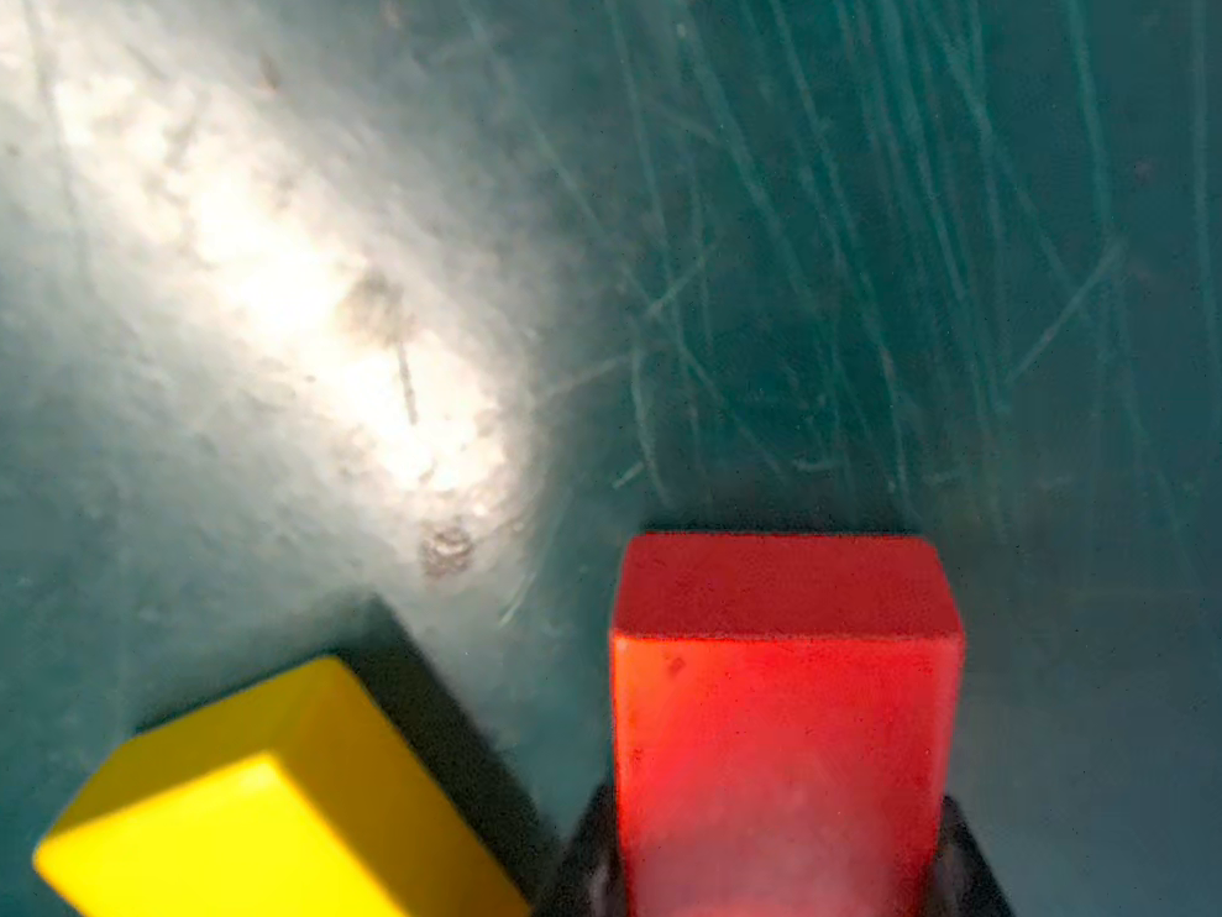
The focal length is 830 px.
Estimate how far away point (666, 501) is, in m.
0.083
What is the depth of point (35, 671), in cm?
8.9
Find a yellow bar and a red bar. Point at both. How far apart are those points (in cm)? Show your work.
Yellow bar: pixel (261, 849), depth ≈ 8.2 cm
Red bar: pixel (788, 649), depth ≈ 6.7 cm
Offset across the image ≈ 5.6 cm
Depth offset = 8.2 - 6.7 = 1.5 cm
Total distance = √(offset across the image² + depth offset²) = √(5.6² + 1.5²) = 5.8 cm
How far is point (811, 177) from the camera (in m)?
0.072
